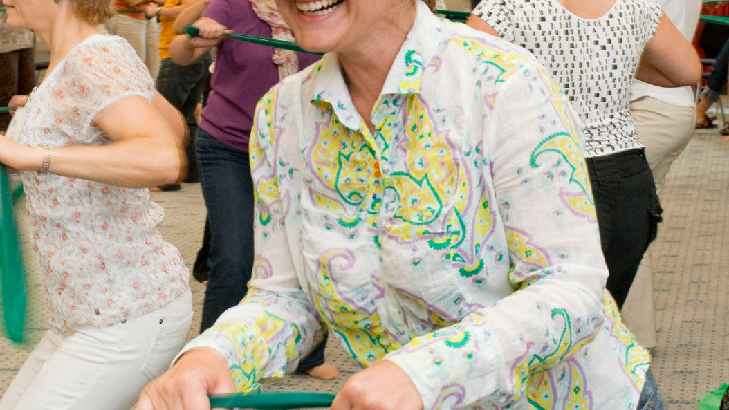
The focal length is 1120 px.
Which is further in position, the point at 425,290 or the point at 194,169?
the point at 194,169

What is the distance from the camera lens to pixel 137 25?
864 centimetres

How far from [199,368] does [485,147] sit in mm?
383

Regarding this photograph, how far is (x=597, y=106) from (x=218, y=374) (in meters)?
1.78

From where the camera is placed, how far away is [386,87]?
1.22 m

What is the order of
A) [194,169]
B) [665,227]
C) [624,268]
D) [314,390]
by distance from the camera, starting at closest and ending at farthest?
[624,268]
[314,390]
[665,227]
[194,169]

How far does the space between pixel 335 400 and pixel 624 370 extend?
1.47 feet

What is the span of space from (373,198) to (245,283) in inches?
97.2

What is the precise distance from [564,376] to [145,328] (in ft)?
3.58

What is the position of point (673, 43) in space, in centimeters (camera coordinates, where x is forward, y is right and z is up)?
(284, 79, 41)

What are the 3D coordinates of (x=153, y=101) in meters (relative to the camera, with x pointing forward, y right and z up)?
(2.23, -0.42, 0.21)

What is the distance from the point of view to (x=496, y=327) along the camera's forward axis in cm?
111

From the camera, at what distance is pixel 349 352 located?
136 cm

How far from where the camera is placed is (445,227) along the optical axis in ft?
3.94

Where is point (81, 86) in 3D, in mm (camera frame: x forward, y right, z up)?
(2133, -537, 225)

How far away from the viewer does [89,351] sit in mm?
2091

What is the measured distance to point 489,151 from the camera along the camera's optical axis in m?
1.20

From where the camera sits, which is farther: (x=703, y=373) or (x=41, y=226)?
(x=703, y=373)

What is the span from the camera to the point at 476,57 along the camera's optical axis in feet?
4.07

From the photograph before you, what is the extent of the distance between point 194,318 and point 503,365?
3.71 m

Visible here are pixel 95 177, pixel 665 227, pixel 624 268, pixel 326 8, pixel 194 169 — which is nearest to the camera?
pixel 326 8

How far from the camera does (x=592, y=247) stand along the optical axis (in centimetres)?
119

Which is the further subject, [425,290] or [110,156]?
[110,156]
